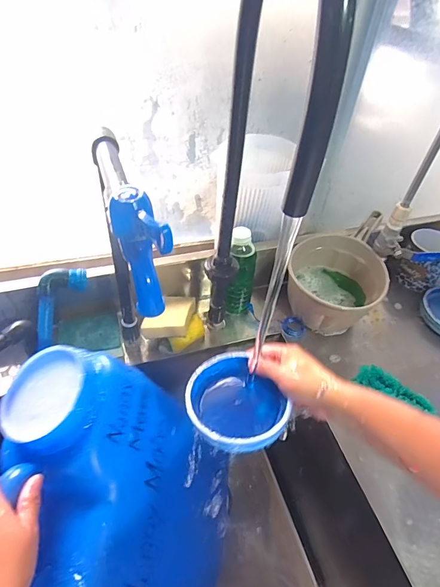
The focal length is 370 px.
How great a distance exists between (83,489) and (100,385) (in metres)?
0.106

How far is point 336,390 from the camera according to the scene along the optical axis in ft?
1.260

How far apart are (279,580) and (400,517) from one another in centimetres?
35.1

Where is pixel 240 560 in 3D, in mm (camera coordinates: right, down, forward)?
(38, 509, 713)

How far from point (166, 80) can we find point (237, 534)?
2.707 ft

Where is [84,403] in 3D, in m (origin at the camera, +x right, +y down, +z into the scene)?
(-0.150, 0.121, 0.413)

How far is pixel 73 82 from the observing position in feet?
1.848

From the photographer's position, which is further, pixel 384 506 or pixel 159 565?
pixel 384 506

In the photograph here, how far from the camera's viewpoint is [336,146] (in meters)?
0.708

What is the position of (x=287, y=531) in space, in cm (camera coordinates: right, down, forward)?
(13.5, 47.7, 75.0)

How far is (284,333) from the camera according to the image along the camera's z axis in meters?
0.663

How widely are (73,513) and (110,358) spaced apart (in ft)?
0.545

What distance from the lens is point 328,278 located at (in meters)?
0.711

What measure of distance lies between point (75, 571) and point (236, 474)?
0.497 metres

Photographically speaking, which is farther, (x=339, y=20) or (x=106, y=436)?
(x=106, y=436)

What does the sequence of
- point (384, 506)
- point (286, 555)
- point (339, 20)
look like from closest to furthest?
point (339, 20)
point (384, 506)
point (286, 555)

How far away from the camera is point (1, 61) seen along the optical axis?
0.530 metres

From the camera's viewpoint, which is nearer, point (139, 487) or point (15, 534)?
point (15, 534)

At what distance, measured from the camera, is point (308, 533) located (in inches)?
29.07

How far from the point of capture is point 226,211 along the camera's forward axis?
495 millimetres

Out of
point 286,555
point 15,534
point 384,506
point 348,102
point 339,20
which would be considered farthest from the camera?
point 286,555

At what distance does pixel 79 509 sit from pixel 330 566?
53.5cm

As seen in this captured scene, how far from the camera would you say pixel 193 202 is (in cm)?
72.0
